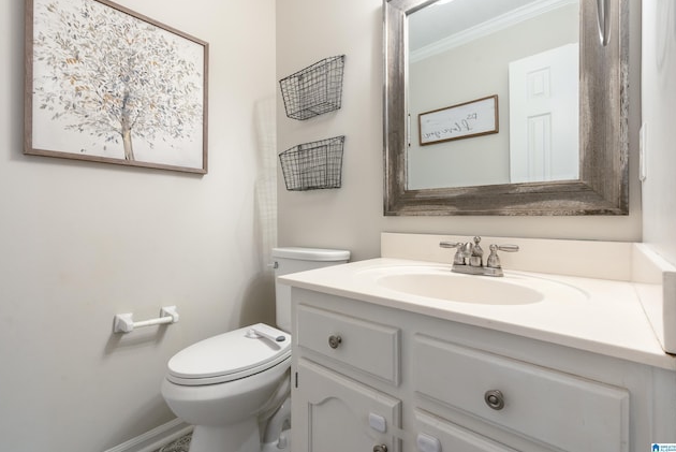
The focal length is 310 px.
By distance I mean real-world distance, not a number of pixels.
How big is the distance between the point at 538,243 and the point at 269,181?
1.33 m

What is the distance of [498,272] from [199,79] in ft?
4.89

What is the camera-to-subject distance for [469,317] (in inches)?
21.7

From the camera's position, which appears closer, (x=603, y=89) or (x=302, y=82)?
(x=603, y=89)

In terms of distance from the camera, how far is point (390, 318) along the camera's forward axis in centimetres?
68

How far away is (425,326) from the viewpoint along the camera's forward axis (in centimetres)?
63

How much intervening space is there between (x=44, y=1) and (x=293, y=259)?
127 cm

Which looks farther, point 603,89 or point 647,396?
point 603,89

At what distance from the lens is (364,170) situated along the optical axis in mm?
1376

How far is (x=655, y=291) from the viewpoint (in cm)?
48

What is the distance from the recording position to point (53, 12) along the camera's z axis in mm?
1056

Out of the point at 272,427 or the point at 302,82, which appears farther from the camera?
the point at 302,82

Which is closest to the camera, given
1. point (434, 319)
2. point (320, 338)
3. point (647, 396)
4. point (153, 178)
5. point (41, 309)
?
point (647, 396)

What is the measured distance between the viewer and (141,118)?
4.15ft

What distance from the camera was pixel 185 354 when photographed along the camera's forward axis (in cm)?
113

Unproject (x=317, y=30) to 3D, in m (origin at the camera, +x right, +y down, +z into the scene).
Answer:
(-0.11, -0.99, 1.56)

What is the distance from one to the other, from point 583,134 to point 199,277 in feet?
5.13

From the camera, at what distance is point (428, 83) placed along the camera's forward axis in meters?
1.19

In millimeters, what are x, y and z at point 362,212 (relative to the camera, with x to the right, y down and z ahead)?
(108, -64, 1393)

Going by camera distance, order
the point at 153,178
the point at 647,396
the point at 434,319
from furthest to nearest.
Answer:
the point at 153,178
the point at 434,319
the point at 647,396

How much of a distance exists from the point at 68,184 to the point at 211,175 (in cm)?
55

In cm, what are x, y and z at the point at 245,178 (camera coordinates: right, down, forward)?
(-50, -25, 165)

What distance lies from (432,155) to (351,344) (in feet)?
2.57
